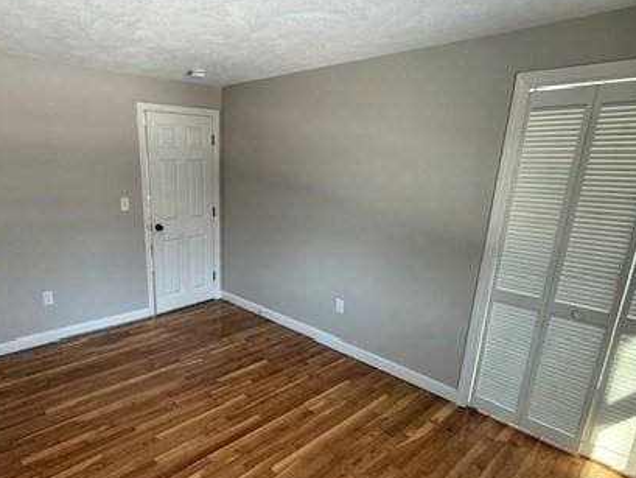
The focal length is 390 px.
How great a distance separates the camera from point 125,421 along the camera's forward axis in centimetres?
217

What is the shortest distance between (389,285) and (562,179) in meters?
1.22

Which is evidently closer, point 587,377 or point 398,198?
point 587,377

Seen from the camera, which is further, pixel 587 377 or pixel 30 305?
pixel 30 305

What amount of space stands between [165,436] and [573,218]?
2.56 meters

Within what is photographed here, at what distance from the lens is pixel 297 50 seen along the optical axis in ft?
9.18

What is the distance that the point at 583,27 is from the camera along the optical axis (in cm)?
226

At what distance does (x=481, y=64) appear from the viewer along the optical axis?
256 cm

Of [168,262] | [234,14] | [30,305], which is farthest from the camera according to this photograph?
[168,262]

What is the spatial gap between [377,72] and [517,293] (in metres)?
1.74

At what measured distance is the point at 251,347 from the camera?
10.8 feet

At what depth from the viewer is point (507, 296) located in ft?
8.43

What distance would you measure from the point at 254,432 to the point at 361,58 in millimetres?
2659

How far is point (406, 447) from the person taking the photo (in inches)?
89.3

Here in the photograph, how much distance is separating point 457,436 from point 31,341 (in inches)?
131

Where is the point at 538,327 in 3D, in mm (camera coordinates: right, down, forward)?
(1254, 540, 2478)

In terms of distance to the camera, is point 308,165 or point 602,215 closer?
point 602,215

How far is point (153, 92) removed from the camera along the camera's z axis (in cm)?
351

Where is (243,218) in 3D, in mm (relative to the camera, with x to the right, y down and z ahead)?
(-829, -197, 4090)

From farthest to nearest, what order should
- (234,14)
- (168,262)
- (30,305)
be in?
(168,262)
(30,305)
(234,14)

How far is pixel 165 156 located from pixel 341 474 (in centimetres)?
310

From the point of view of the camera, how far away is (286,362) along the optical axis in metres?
3.12

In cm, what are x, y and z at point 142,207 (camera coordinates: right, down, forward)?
(-172, -29, 356)
